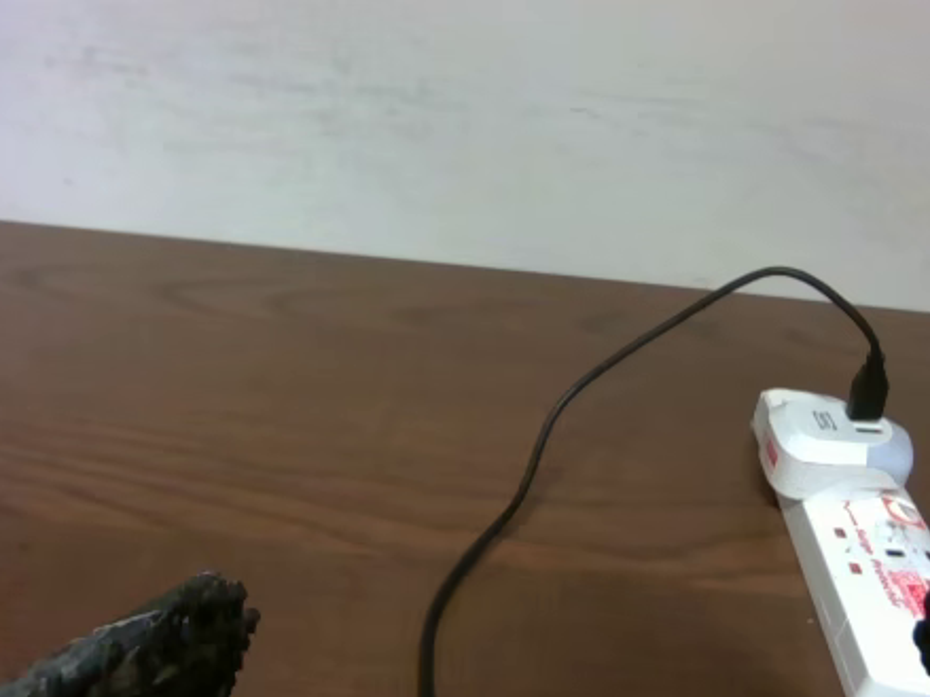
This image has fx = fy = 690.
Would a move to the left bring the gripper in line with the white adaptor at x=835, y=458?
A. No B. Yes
A

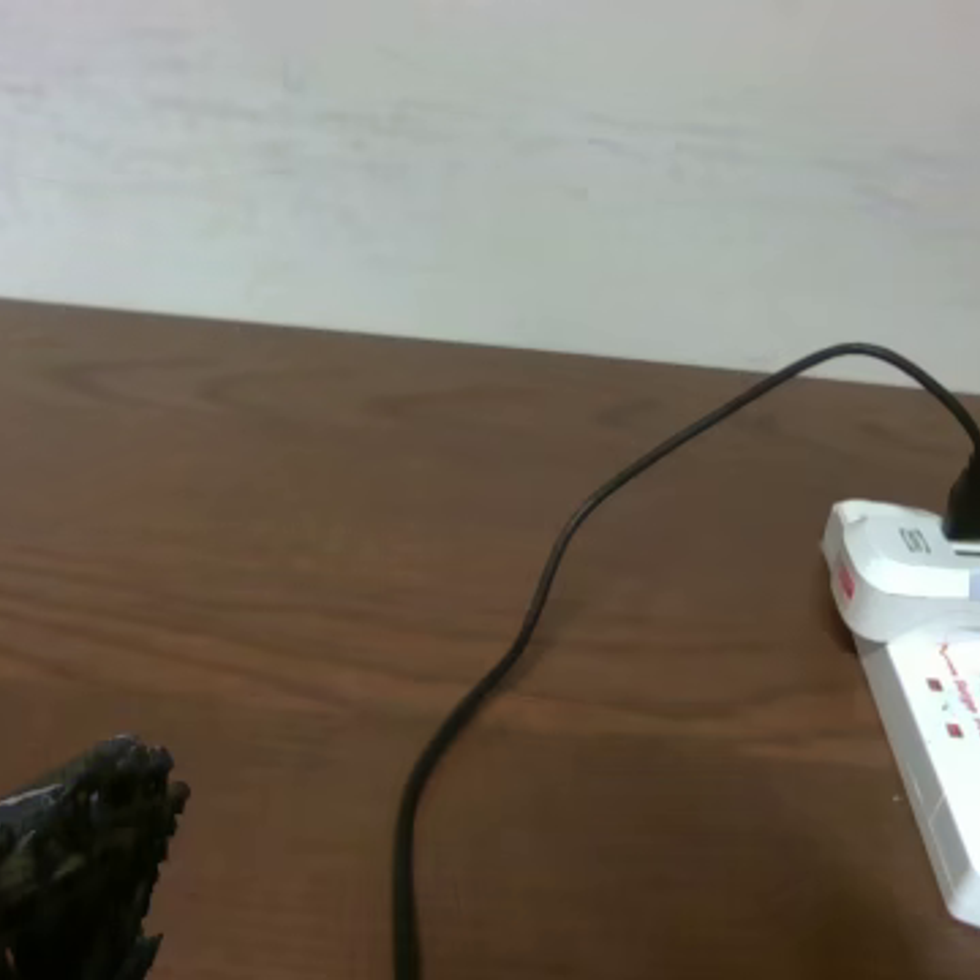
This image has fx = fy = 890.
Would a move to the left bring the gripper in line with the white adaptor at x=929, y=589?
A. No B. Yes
A

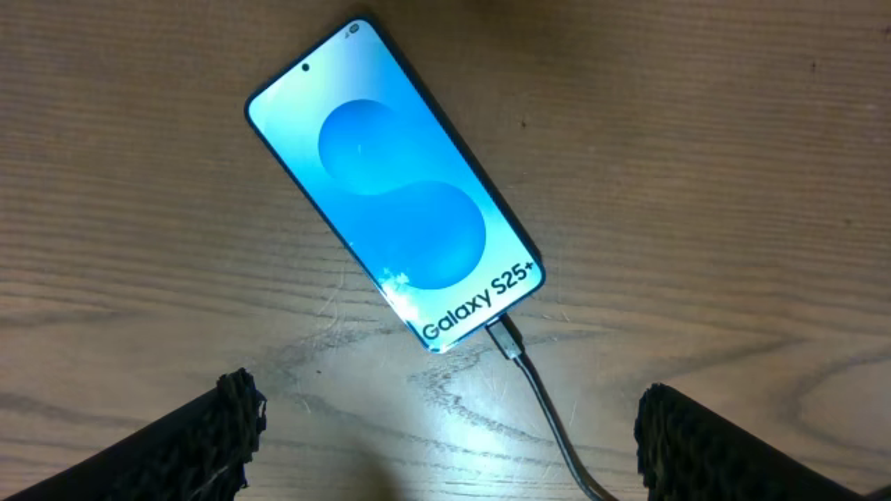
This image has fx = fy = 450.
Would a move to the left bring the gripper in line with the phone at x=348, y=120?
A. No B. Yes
B

